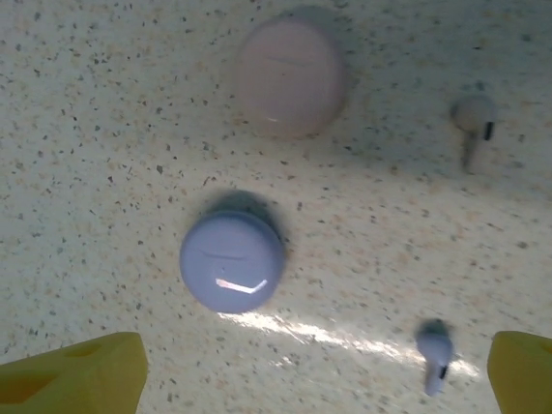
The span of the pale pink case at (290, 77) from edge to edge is 1.9 inches.
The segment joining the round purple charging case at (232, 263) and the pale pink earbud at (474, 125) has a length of 4.8 inches.
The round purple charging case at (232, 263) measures 1.9 inches across.
